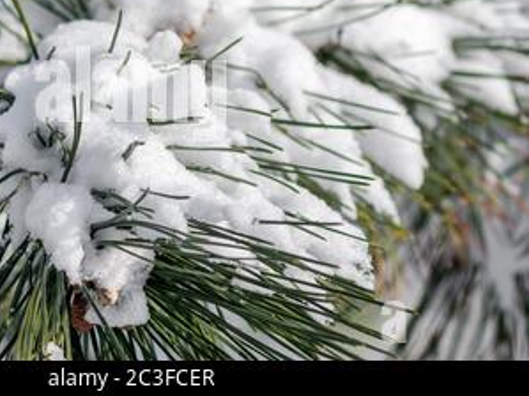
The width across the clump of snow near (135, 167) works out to 12.0 centimeters.
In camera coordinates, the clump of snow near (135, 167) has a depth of 49.5 centimeters.
